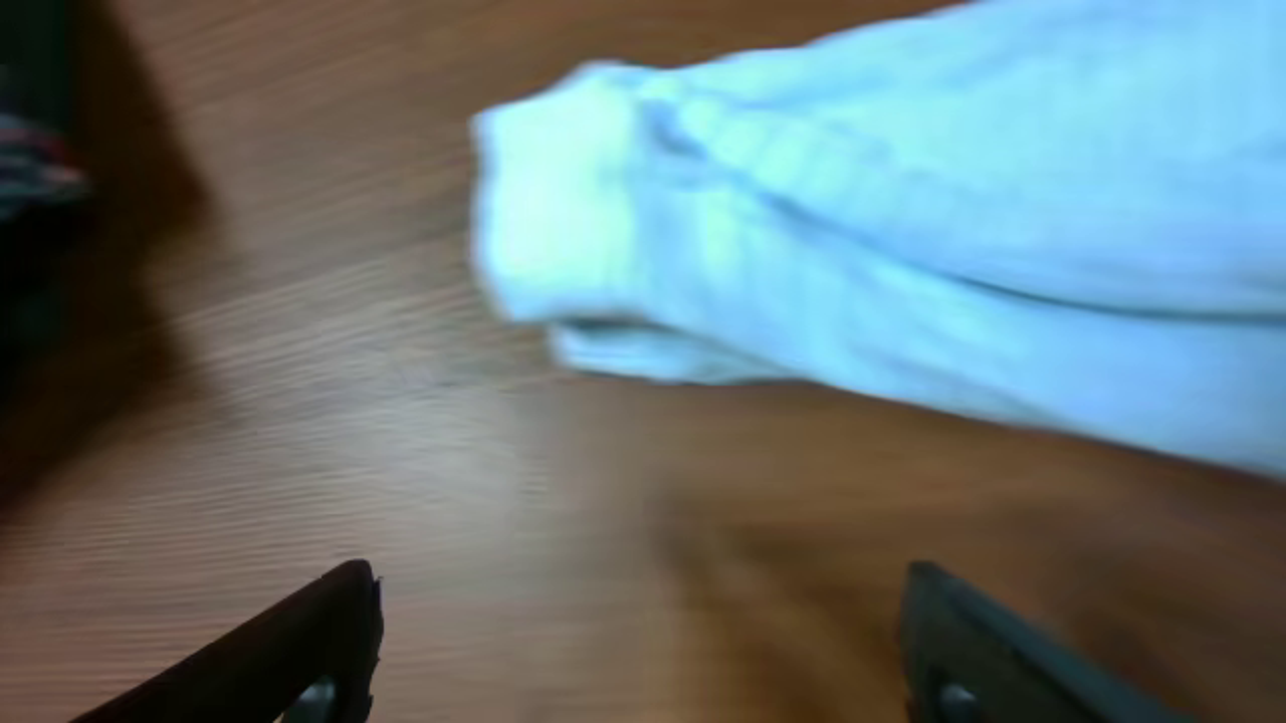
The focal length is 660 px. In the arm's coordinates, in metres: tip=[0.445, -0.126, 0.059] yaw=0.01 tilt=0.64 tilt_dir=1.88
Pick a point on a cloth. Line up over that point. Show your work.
Cloth: pixel (935, 209)
Spot straight below the gripper: (698, 542)
Offset right in the image ≈ 0.052 m
Offset up in the image ≈ 0.069 m
Image right, in the arm's axes = (cos(yaw), sin(yaw)) = (cos(0.01), sin(0.01)) = (1.000, 0.010)
Image up, in the arm's axes = (-sin(yaw), cos(yaw)) = (-0.010, 1.000)
Move = offset right * image right + offset up * image up = 0.052 * (1.000, 0.010) + 0.069 * (-0.010, 1.000) = (0.051, 0.070) m
Target = tip + move = (0.445, -0.126) + (0.051, 0.070) = (0.496, -0.056) m
Length of the move = sqrt(0.051^2 + 0.070^2) = 0.087 m
Lined up already (within 0.02 m)? 0.087 >= 0.02, so no
